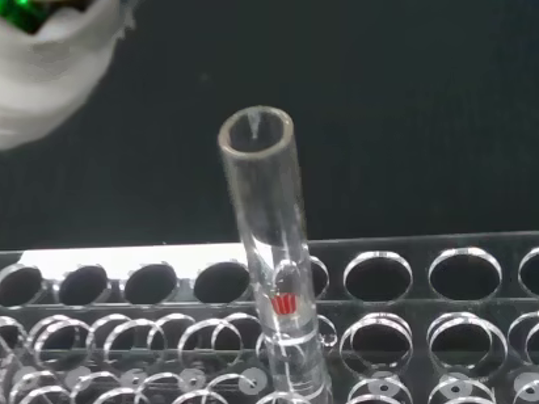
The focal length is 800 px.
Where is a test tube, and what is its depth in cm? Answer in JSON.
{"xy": [256, 142], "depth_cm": 17.4}
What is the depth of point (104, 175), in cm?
39.3
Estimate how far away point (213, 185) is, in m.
0.370
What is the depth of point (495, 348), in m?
0.230
